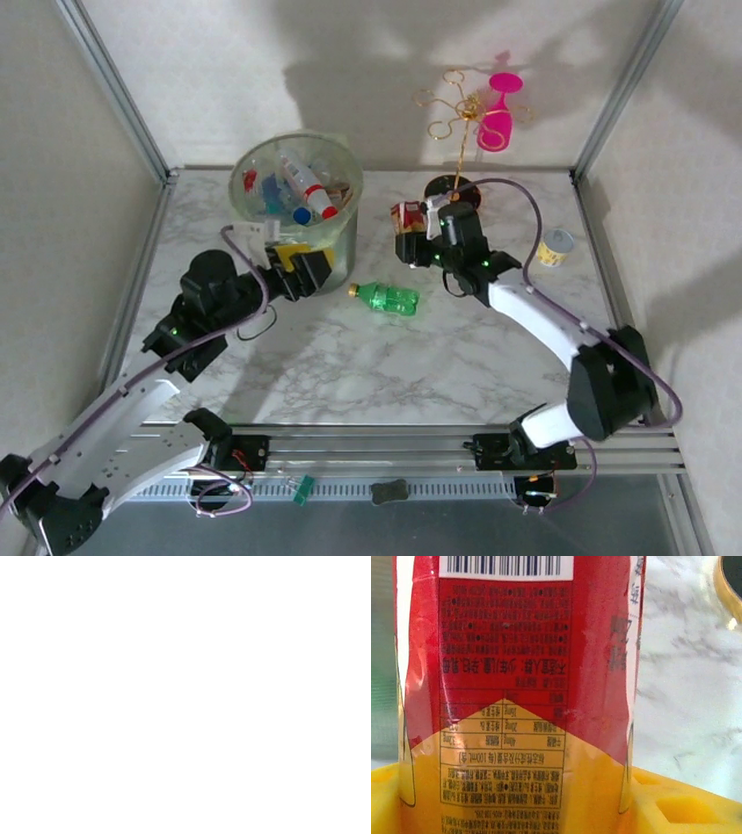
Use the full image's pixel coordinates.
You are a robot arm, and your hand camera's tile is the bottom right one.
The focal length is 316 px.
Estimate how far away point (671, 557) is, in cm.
33.9
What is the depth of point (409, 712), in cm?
6.2
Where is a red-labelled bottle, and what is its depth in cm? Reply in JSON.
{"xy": [520, 666], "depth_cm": 5.8}
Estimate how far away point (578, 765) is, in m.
0.060
